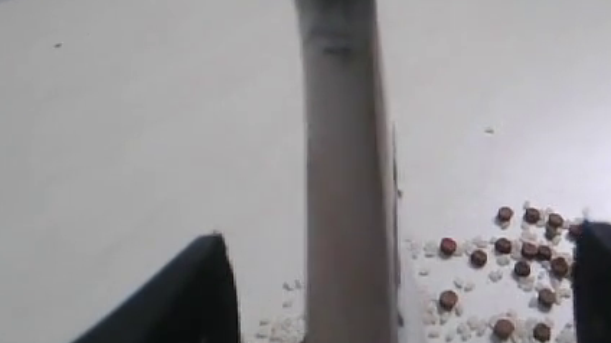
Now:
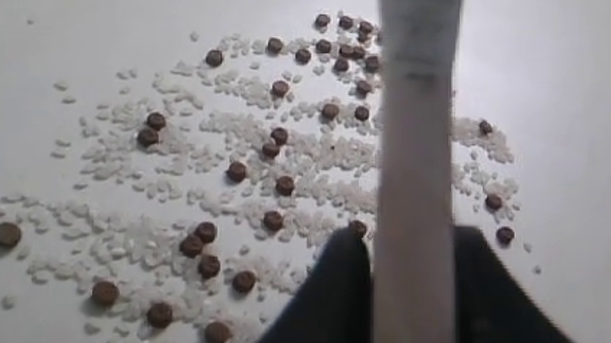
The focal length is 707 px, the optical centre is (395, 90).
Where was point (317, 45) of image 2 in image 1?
[496, 244]
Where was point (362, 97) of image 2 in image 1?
[545, 310]
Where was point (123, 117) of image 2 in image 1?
[281, 335]
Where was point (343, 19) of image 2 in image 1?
[529, 212]
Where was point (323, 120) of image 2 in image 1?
[495, 340]
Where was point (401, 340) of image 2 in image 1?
moved
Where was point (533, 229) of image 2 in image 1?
out of view
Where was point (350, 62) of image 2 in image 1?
[533, 265]
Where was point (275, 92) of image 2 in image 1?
[442, 305]
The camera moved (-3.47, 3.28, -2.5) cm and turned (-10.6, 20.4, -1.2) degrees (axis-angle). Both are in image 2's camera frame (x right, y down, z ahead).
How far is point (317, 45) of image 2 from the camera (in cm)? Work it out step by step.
In image 1: (496, 244)
Lens distortion: small
Without the rotation = (496, 244) rotated by (10.6, -20.4, 1.2) degrees = (239, 110)
Disparity in x = 239 - 317 = -78 px
Pixels from centre = 239 - 395 = -156 px
Depth = (focal length * move right - pixels from centre * move ahead) / disparity = (707 * (-3.47) - (-156) * (-2.5)) / (-78) = (-2453.29 - 390) / (-78) = -2843.29 / (-78) = 36.5 cm
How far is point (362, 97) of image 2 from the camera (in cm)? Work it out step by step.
In image 1: (545, 310)
Lens distortion: small
Without the rotation = (545, 310) rotated by (10.6, -20.4, 1.2) degrees = (286, 171)
Disparity in x = 286 - 362 = -76 px
Pixels from centre = 286 - 395 = -109 px
Depth = (focal length * move right - pixels from centre * move ahead) / disparity = (707 * (-3.47) - (-109) * (-2.5)) / (-76) = (-2453.29 - 272.5) / (-76) = -2725.79 / (-76) = 35.9 cm
